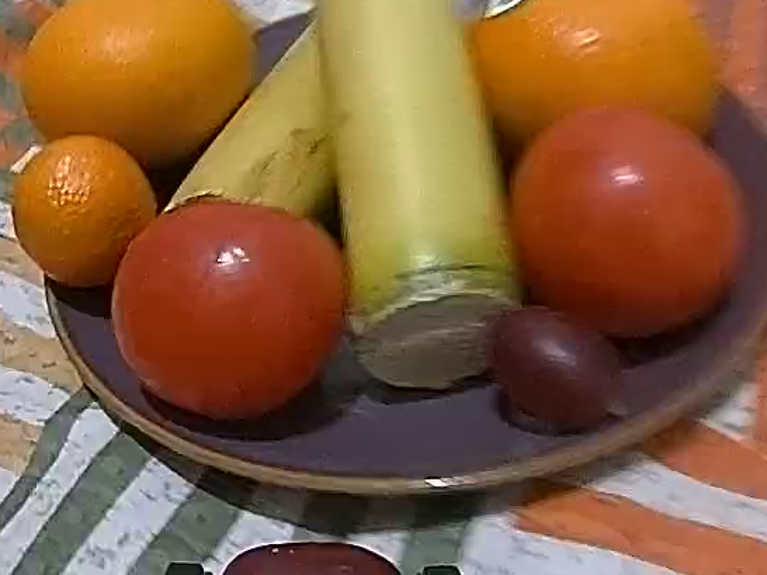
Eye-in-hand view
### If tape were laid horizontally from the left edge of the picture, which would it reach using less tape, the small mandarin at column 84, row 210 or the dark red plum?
The small mandarin.

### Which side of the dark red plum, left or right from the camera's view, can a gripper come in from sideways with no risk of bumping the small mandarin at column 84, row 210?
Right.

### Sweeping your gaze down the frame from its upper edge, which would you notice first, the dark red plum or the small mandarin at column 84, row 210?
The small mandarin.

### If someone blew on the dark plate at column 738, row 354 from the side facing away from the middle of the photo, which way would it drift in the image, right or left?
Left.

